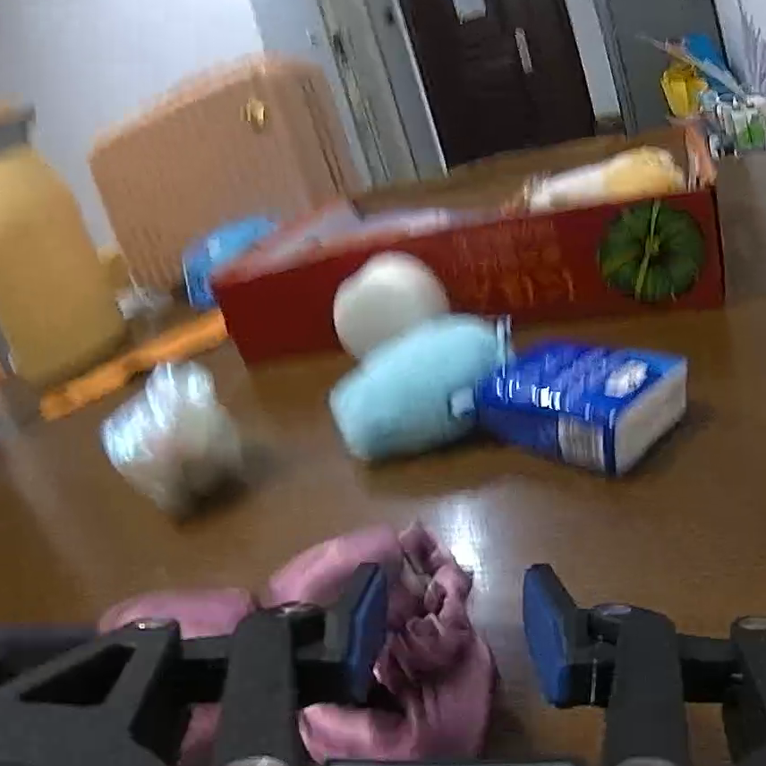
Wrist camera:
In this wrist-camera image, is the peach suitcase seen at (246, 138) farther from the camera than the red cardboard box seen at (649, 255) or closer to it?
Answer:
farther
Benchmarked against the peach suitcase seen at (246, 138), is the blue plush toy seen at (405, 401) farther or closer from the viewer's standpoint?
Answer:
closer
For grasp planning: is the width of the blue plush toy seen at (405, 401) more than 14 cm?
Answer:
no
If the robot picked up the blue plush toy seen at (405, 401), would it need to carry it left or right to reach the red cardboard box seen at (649, 255)?
Answer:
right
In image coordinates, must the peach suitcase seen at (246, 138) move up or down to reach the blue plush toy seen at (405, 401)?
Answer:
down
With the peach suitcase seen at (246, 138) as reference, answer right or left: where is the blue plush toy seen at (405, 401) in the image?
Answer:
right
If the robot picked up the red cardboard box seen at (649, 255), which way would it have to carry it in the image to reach the blue plush toy seen at (405, 401), down or up?
Answer:
down
